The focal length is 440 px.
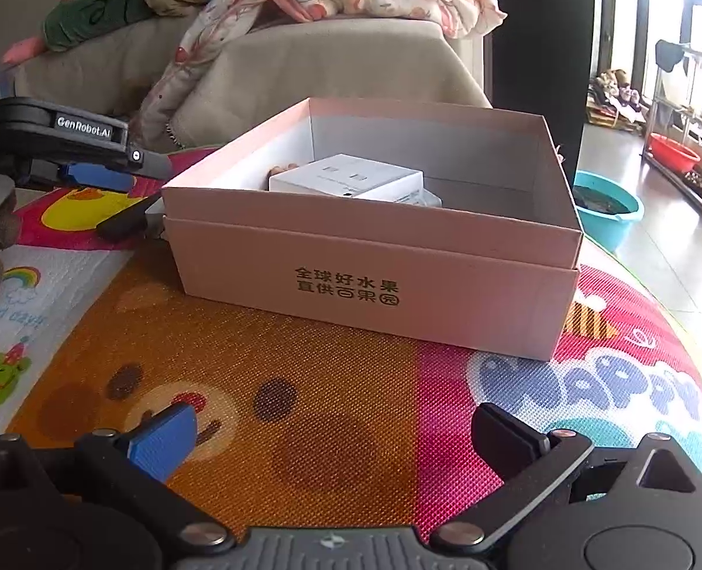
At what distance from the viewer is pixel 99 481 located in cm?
6.7

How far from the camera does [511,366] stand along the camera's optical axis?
188 millimetres

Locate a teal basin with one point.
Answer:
[607,207]

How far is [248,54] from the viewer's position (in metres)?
0.422

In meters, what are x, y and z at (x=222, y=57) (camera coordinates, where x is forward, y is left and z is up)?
(0.424, 0.139, 0.255)

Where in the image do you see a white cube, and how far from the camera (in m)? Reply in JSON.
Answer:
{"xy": [346, 179], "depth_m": 0.249}

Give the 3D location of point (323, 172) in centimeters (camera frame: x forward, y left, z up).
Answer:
(26.1, 1.7, 6.9)

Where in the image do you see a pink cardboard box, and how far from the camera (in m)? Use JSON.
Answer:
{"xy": [374, 283], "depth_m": 0.192}

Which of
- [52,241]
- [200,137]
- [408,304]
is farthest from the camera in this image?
[200,137]

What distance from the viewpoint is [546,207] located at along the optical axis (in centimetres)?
24.7

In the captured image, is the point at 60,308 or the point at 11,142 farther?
the point at 60,308

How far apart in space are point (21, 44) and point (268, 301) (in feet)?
5.116

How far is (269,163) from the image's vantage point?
1.008 feet

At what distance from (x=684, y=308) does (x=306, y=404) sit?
4.445 feet

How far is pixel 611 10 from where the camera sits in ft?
7.958

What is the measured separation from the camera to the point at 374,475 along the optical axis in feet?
0.484

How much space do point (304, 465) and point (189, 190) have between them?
13.5 cm

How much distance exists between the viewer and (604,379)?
0.178 meters

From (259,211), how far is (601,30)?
362.6 centimetres

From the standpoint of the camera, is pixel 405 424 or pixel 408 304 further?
pixel 408 304
